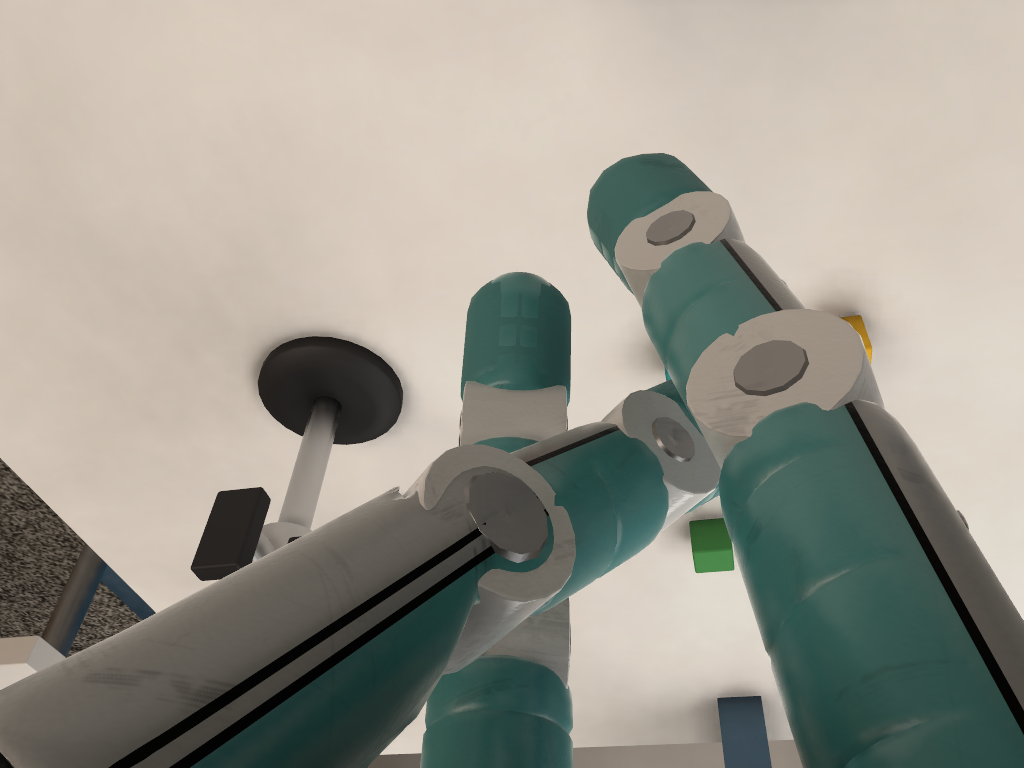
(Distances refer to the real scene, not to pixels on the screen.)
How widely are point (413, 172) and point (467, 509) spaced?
46.9 cm

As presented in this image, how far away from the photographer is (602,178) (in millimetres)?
131

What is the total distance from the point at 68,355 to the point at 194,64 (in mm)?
283

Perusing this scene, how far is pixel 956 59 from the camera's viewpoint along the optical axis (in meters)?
0.457

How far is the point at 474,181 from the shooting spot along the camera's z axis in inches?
20.76

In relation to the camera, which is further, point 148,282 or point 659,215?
point 148,282

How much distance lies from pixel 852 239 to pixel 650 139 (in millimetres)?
149

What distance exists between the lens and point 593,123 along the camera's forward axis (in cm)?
49.5

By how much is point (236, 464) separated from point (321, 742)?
71.6 cm

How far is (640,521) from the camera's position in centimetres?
10.0

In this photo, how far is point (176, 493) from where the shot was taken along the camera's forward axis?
2.549 ft

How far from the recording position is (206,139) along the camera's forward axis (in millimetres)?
517

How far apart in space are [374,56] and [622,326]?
0.802 feet

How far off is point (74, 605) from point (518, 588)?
139.3 centimetres

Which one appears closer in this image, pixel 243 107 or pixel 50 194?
pixel 243 107

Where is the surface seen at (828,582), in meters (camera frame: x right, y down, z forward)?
(0.024, 0.015, 0.066)

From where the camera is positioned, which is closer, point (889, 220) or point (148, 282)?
point (889, 220)

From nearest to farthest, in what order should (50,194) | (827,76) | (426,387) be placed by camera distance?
(827,76) → (50,194) → (426,387)

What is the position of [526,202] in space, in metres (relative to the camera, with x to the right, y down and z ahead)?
(0.009, -0.113, 0.536)

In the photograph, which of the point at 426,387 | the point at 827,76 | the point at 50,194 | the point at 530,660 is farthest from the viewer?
the point at 426,387

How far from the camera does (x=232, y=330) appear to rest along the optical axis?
628 mm

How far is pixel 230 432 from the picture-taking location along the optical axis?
711 mm

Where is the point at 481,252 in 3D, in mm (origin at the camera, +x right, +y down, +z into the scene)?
(-20, -86, 566)
